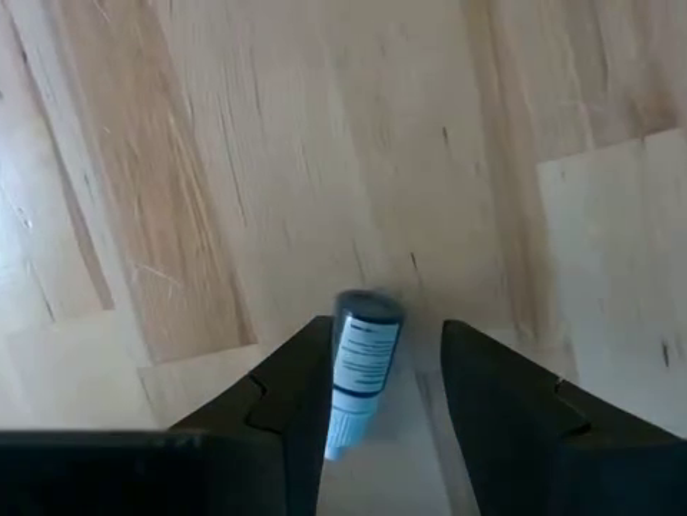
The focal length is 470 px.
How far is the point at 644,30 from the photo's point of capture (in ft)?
0.353

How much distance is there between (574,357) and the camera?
0.124 metres

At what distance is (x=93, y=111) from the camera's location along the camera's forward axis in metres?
0.139

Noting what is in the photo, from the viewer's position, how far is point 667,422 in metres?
0.122

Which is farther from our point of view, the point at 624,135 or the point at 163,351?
the point at 163,351

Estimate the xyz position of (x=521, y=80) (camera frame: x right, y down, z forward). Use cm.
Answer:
(4.5, -4.4, 11.5)

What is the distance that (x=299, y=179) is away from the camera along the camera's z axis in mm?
130

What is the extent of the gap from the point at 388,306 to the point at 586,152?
0.064 metres

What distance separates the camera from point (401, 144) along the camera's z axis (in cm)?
12.3

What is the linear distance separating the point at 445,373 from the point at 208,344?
0.077m

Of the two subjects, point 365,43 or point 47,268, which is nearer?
point 365,43

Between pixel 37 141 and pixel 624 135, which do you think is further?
pixel 37 141

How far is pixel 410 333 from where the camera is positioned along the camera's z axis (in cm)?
13.1

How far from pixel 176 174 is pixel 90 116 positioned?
32 mm

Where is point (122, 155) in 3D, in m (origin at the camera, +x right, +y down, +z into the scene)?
(-0.066, -0.031, 0.140)

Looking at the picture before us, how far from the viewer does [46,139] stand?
0.144 meters

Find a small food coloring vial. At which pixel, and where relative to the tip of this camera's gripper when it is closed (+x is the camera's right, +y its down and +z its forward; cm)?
(362, 364), offset (-0.7, 0.8, 1.2)

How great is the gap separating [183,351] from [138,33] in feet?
0.311
